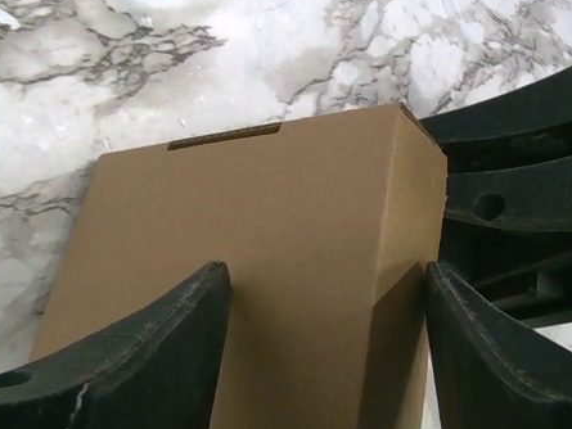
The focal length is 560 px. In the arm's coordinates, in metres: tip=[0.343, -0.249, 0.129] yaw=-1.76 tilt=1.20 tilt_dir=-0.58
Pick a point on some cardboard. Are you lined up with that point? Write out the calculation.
Cardboard: pixel (303, 201)
Where the gripper would land if lowered vertically: (325, 274)
Gap right in the image ≈ -0.006 m
Gap up in the image ≈ 0.019 m
Image right, in the arm's axes = (cos(yaw), sin(yaw)) = (cos(-1.76), sin(-1.76)) = (-0.188, -0.982)
Image up, in the arm's axes = (-sin(yaw), cos(yaw)) = (0.982, -0.188)
Move = gap right × image right + gap up × image up = -0.006 × (-0.188, -0.982) + 0.019 × (0.982, -0.188) = (0.020, 0.002) m
Goal = tip + move = (0.343, -0.249) + (0.020, 0.002) = (0.363, -0.247) m
Distance to move = √(0.020² + 0.002²) = 0.02010 m
Lined up (within 0.02 m)? 0.02010 ≥ 0.02, so no
